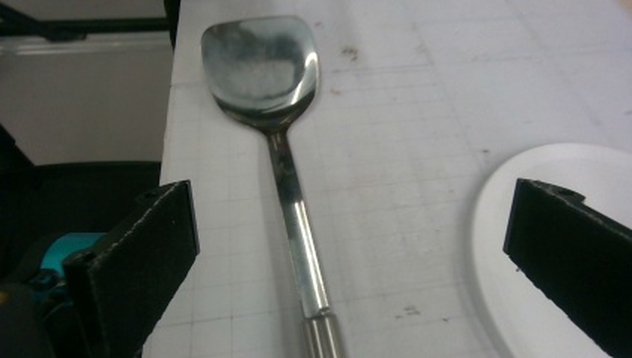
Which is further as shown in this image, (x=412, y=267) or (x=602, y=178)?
(x=602, y=178)

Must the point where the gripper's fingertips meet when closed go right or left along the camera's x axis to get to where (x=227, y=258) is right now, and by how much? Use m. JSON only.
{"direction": "left", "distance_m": 0.067}

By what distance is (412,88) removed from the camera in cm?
29.9

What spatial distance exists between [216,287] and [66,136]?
3.705 feet

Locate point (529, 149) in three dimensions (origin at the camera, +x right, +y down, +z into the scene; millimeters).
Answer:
(169, -22, 254)

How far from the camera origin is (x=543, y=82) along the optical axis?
1.015 feet

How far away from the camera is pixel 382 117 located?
0.917ft

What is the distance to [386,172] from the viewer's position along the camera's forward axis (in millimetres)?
252

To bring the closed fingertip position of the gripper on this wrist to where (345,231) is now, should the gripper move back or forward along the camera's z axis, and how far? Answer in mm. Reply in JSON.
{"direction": "forward", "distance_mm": 114}

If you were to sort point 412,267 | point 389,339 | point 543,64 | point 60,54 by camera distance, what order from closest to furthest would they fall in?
point 389,339, point 412,267, point 543,64, point 60,54

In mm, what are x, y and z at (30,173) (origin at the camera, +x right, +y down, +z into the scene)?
(-332, -5, 374)

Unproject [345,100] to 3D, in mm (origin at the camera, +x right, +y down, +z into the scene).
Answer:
(26, -69, 288)

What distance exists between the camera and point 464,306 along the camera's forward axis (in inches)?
8.08

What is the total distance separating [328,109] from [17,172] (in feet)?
1.22

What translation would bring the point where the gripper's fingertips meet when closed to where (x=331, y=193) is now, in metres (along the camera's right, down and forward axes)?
(0.003, 0.004, 0.129)

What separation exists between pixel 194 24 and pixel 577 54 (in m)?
0.40

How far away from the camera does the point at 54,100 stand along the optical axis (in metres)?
1.10

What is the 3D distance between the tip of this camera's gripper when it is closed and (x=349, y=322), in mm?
119

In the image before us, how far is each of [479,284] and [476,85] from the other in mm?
191

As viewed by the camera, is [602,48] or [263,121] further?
[602,48]

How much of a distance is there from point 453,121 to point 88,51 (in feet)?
4.68

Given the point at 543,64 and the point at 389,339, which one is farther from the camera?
the point at 543,64

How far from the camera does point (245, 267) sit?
0.695 feet

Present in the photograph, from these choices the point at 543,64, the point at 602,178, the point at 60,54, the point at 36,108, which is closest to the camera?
the point at 602,178

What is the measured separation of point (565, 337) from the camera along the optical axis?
0.19 meters

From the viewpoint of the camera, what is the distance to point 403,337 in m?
0.20
